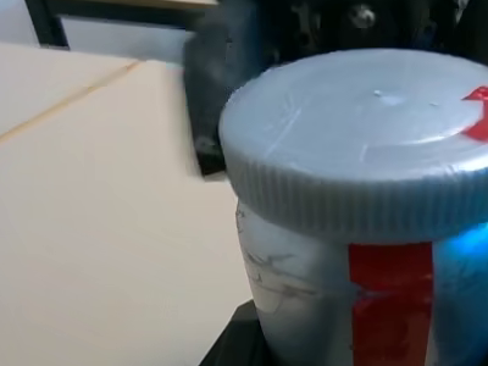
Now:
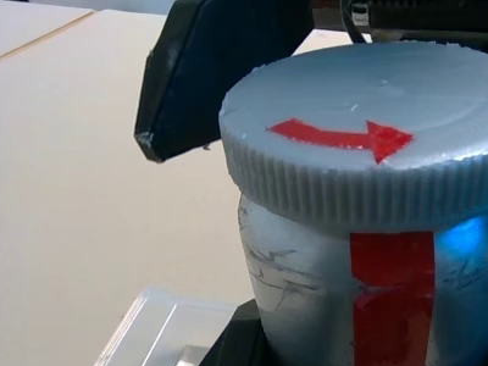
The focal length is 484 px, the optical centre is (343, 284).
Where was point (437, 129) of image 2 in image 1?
moved
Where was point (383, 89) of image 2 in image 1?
moved
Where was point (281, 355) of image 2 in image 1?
on the gripper
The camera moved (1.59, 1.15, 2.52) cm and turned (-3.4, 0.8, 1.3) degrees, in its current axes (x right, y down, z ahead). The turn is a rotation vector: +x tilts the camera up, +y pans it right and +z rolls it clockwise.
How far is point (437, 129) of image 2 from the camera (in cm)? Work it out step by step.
Match in image 1: it moved, so can't triangulate
Depth ≈ 6.7 cm
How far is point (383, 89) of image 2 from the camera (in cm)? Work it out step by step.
Match in image 1: it moved, so can't triangulate
Depth ≈ 7.7 cm
